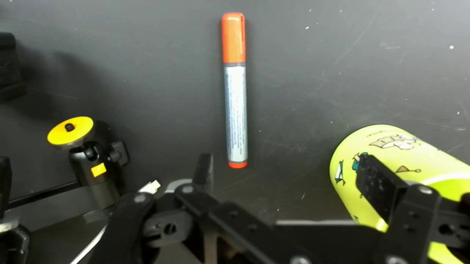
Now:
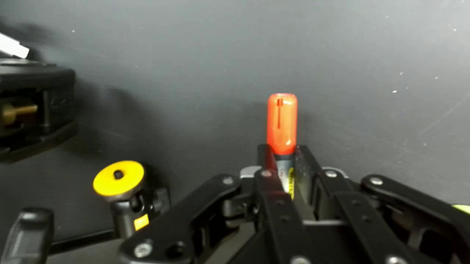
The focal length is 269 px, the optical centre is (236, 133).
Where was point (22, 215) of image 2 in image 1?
out of view
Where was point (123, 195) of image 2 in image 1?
[74, 142]
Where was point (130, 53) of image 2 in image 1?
[66, 17]
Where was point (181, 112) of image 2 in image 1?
[123, 68]
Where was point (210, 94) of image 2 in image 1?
[146, 49]
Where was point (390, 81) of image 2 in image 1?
[302, 18]
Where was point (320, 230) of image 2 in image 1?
on the gripper
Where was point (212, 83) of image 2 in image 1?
[146, 38]
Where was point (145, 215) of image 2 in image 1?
[101, 164]
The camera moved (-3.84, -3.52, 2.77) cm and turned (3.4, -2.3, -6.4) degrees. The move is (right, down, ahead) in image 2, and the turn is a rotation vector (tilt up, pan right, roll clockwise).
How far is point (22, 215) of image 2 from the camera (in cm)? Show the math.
Match in image 1: out of view, so can't triangulate
Depth ≈ 14.2 cm
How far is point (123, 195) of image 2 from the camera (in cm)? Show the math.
Match in image 1: (74, 142)
Lens distortion: small
Without the rotation = (74, 142) rotated by (-3.4, 2.3, 6.4) degrees = (87, 140)
Disparity in y = 140 - 195 = -55 px
Pixels from centre = 140 - 133 = 7 px
Depth = (focal length × move down - pixels from centre × move ahead) / disparity = (269 × (-3.52) - 7 × 2.77) / (-55) = (-946.88 - 19.39) / (-55) = -966.27 / (-55) = 17.6 cm
